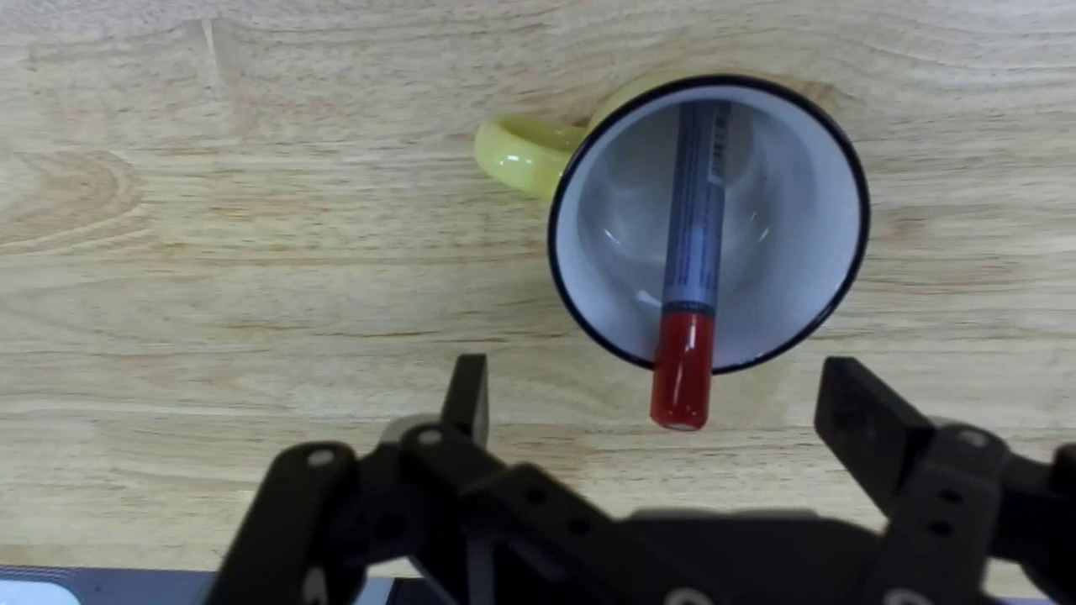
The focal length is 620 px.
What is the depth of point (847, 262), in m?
0.189
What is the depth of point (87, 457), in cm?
37.2
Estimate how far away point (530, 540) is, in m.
0.083
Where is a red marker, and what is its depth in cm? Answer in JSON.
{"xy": [693, 260], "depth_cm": 20.4}
